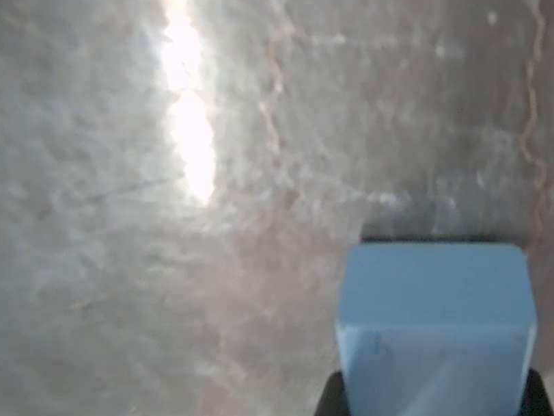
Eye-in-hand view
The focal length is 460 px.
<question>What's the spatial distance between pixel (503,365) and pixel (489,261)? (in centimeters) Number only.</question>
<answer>1.4</answer>
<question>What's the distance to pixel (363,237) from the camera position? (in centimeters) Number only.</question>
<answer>7.7</answer>
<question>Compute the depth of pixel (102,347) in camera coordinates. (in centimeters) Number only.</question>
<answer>11.3</answer>
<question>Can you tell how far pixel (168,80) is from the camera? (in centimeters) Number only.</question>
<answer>6.6</answer>
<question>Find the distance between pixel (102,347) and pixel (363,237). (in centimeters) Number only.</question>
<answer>6.2</answer>
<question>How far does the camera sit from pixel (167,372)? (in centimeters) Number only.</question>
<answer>11.5</answer>
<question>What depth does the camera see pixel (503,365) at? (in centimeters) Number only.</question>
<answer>6.6</answer>
